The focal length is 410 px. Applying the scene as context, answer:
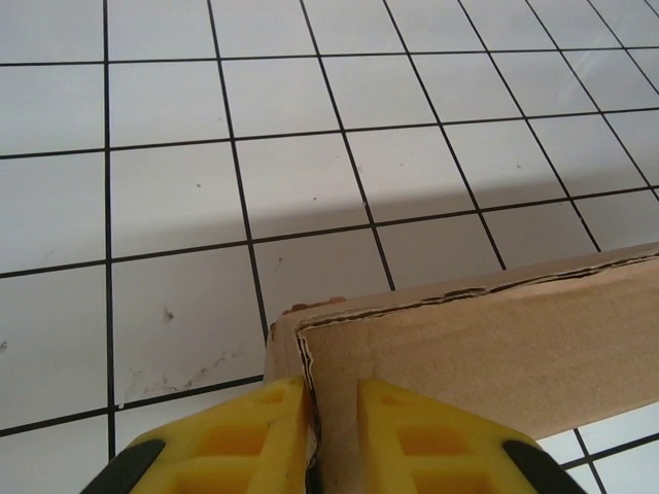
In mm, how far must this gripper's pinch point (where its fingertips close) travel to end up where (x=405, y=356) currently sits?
32

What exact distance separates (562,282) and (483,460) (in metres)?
0.10

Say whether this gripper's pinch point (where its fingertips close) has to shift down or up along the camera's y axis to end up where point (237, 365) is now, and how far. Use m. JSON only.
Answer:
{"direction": "down", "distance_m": 0.043}

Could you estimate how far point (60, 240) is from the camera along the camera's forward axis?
286mm

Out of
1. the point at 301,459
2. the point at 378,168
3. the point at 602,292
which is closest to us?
the point at 301,459

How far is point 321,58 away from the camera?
0.41 meters

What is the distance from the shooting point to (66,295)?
27.0cm

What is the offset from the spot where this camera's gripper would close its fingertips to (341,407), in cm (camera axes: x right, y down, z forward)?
(0.2, 0.7, 1.3)

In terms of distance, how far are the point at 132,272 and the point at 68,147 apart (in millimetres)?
124

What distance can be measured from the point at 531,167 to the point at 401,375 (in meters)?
0.35

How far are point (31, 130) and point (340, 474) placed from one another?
35.9 cm

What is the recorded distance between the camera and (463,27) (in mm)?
474

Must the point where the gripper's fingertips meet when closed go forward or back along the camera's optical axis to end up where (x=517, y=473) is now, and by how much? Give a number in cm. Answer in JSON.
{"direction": "back", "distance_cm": 3.8}

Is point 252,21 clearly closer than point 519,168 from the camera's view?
No

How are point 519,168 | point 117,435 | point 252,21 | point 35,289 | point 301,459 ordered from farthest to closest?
point 252,21 → point 519,168 → point 35,289 → point 117,435 → point 301,459

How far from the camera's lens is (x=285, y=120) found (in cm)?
36.7

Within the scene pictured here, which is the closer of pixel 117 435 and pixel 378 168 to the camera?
pixel 117 435

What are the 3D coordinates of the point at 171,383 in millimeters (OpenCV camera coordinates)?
(-99, 85, 257)

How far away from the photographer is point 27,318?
0.854 feet

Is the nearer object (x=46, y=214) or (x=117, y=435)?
(x=117, y=435)

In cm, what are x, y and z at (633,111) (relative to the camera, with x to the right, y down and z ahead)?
(34.5, -15.5, 45.4)

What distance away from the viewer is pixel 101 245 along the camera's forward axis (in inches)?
11.41

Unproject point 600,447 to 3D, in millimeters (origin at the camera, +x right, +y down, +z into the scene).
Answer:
(190, 138, 281)

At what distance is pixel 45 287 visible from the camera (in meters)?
0.27

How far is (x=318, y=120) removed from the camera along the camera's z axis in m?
0.37

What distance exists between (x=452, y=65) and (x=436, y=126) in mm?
97

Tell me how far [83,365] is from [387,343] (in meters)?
0.22
